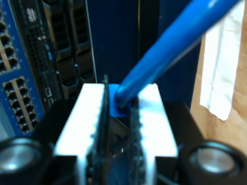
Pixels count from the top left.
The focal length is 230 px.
Operator: I want the one farther from the camera, point [26, 67] or point [150, 97].
A: point [150, 97]
B: point [26, 67]
Robot: B: point [26, 67]
Operator: Find the distance between point [150, 97] and point [26, 67].
A: 11.9 cm
B: 23.0 cm
C: 44.4 cm
D: 6.2 cm
Robot: B: 23.0 cm
Operator: Taking point [147, 124] as the closer one, how much farther is point [18, 48]?
A: 18.9 cm
B: 38.9 cm
C: 9.2 cm
Robot: A: 18.9 cm
Operator: Depth of point [225, 65] from the viewer?
A: 13.2 cm
B: 28.4 cm
Robot: B: 28.4 cm
Operator: Which is the more faraway one, point [169, 108] or point [81, 76]?
A: point [169, 108]
B: point [81, 76]
Robot: B: point [81, 76]
